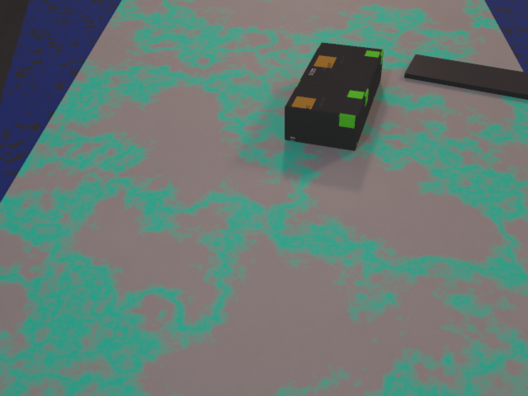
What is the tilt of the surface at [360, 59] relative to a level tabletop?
0°
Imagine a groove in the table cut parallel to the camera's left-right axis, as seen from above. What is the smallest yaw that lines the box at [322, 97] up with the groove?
72°
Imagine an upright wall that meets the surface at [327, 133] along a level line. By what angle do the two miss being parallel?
0°
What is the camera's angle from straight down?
51°
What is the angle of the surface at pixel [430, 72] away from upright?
90°
